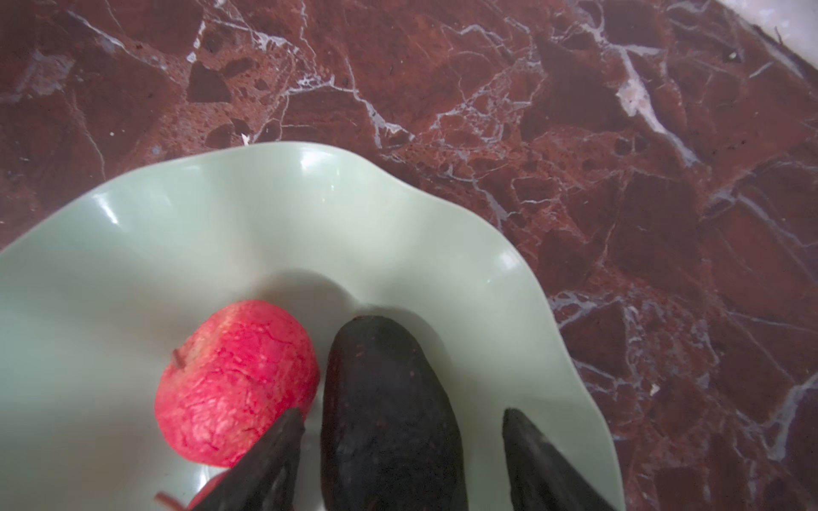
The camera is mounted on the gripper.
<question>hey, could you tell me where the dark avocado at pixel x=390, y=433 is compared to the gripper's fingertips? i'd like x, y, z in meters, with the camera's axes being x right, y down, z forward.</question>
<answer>(-0.002, 0.004, 0.000)</answer>
